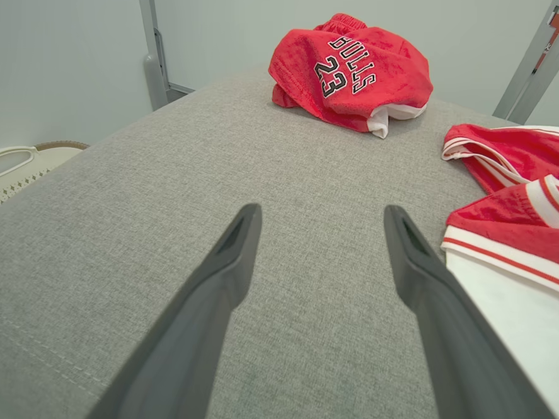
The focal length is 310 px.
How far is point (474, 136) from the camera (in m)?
0.311
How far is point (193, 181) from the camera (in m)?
0.247
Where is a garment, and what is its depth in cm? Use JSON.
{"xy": [348, 70], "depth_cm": 31.0}
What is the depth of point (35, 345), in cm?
16.6
